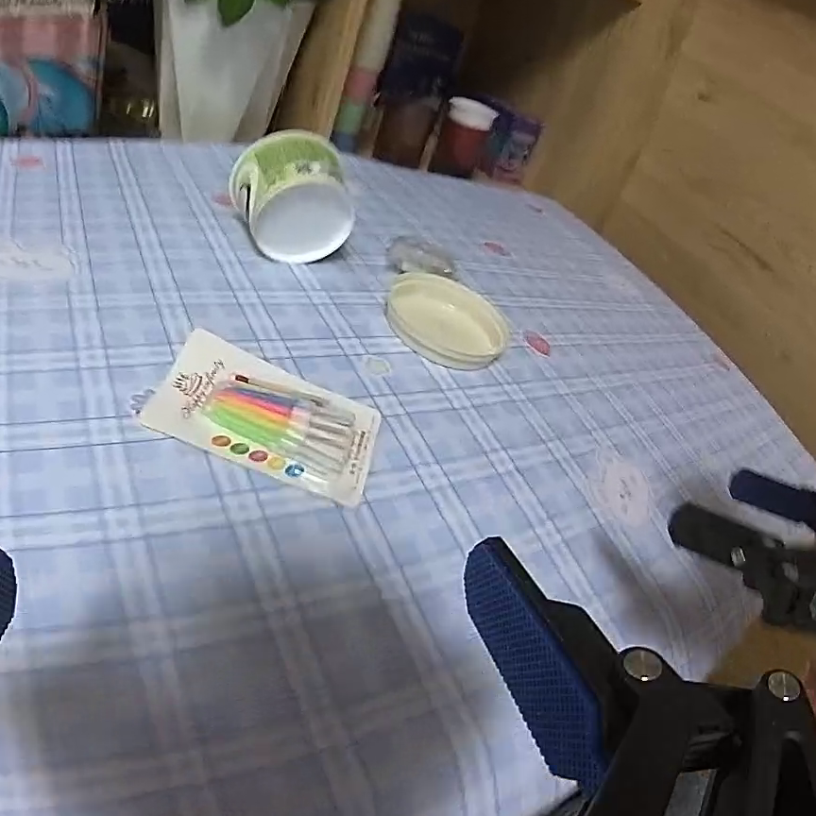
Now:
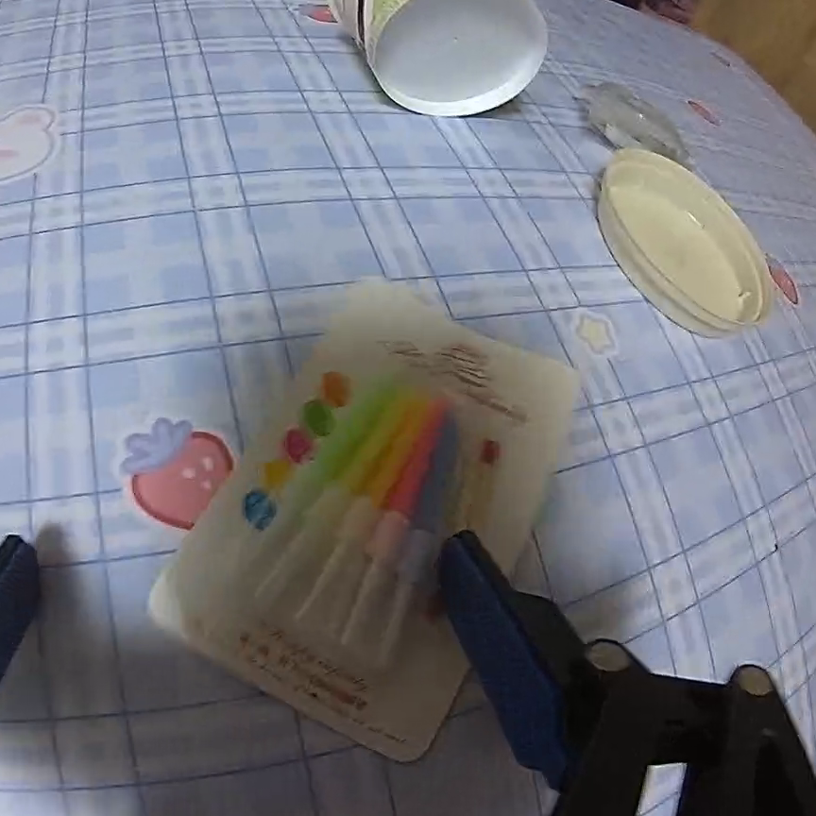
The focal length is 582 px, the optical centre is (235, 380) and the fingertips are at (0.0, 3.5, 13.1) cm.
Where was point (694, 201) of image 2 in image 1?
[456, 298]
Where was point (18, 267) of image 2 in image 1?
[66, 323]
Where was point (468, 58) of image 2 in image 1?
[308, 229]
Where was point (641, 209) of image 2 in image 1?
[414, 306]
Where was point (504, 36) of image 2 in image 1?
[330, 215]
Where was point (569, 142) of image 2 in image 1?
[375, 274]
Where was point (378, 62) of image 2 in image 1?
[256, 232]
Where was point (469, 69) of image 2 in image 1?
[308, 236]
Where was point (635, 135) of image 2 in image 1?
[421, 266]
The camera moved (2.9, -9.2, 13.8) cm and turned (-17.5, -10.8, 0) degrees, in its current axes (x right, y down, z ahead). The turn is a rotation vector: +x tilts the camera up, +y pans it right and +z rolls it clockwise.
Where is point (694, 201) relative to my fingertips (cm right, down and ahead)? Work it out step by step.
Match in image 1: (456, 298)
Lens distortion: too large to triangulate
Depth by eye: about 18.8 cm
Right of the camera: about 20.3 cm
Down from the camera: about -7.9 cm
Offset = (right, down, depth) - fingertips = (20.3, -7.9, 18.8) - (0.0, 3.5, 13.1) = (20.3, -11.4, 5.7) cm
Between the fingers? no
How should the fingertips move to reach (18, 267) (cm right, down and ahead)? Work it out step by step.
Match in image 1: (66, 323)
Lens distortion: small
Corrected for the turn = (66, 323) rotated by (17.5, 10.8, 0) degrees = (172, 137)
Shift in x = 172 - 18 = 154 px
Pixels from centre = 172 - 235 = -63 px
Depth = (focal length * move right - pixels from centre * move ahead) / shift = (582 * 2.9 - (-63) * 13.8) / 154 = (1687.8 - (-869.4)) / 154 = 2557.2 / 154 = 16.6 cm
Right of the camera: about -6.6 cm
Down from the camera: about -3.4 cm
Offset = (right, down, depth) - fingertips = (-6.6, -3.4, 16.6) - (0.0, 3.5, 13.1) = (-6.6, -6.9, 3.5) cm
Between the fingers? no
